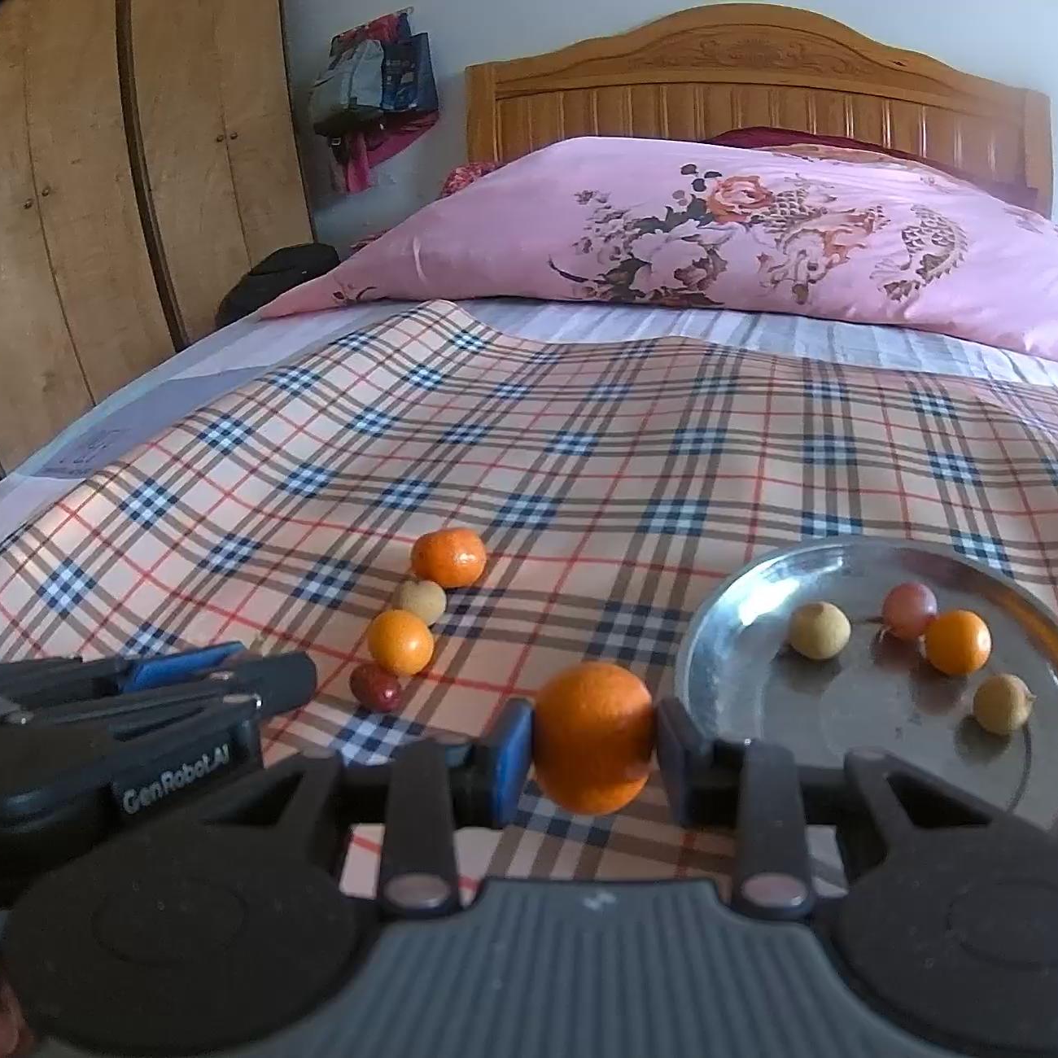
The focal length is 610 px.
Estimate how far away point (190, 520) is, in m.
0.396
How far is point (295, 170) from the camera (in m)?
1.801
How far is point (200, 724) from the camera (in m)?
0.105
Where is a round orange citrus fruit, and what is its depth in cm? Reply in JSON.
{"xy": [592, 737], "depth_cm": 13.3}
